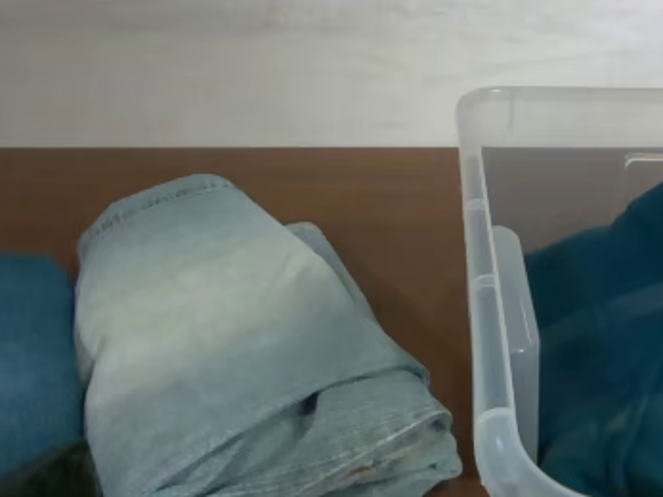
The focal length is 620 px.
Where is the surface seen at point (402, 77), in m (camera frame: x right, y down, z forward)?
(0.068, -0.162, 0.585)

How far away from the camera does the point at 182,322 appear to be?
33.1cm

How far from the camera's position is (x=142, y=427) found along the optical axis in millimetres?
269

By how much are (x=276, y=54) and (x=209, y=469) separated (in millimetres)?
435

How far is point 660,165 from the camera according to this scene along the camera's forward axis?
0.34 meters

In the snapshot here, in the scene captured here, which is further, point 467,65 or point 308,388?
point 467,65

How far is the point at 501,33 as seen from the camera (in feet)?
1.81

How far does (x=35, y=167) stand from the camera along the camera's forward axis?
2.083 feet

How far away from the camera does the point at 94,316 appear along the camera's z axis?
0.34 m

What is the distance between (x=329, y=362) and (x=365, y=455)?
0.148 ft

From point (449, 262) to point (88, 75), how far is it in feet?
1.34

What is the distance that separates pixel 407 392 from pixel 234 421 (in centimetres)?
7.4

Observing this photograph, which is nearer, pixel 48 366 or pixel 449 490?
pixel 449 490

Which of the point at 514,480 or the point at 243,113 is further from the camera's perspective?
the point at 243,113

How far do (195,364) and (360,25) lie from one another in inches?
15.00

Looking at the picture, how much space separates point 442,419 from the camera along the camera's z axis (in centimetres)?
27.0

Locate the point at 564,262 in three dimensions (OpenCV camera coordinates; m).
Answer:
(0.122, 0.008, 0.314)

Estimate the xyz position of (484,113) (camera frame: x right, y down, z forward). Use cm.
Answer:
(8.5, -7.5, 33.6)

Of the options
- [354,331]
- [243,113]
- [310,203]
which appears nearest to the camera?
[354,331]

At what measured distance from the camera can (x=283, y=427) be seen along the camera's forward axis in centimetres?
26.5

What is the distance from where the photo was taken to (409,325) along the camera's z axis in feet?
1.27

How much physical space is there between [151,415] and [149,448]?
1.9cm

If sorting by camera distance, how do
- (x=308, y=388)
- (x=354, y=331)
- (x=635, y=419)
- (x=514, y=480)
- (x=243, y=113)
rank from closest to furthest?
(x=514, y=480) < (x=635, y=419) < (x=308, y=388) < (x=354, y=331) < (x=243, y=113)
